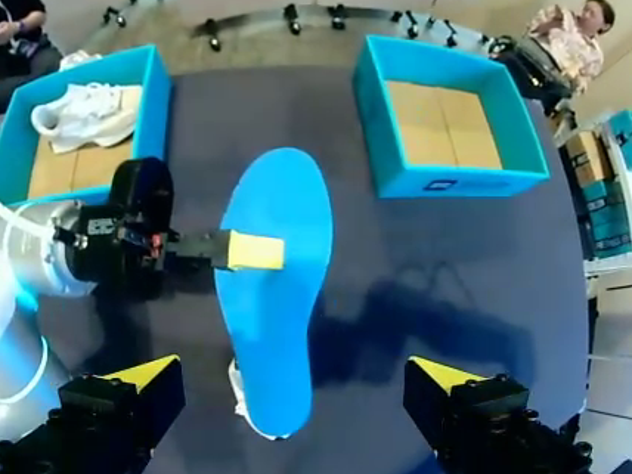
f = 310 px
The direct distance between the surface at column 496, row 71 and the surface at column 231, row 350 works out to 856 mm.
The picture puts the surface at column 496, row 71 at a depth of 596 mm.
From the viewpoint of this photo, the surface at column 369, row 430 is 496 mm away.
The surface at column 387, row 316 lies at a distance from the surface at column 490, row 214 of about 343 mm.
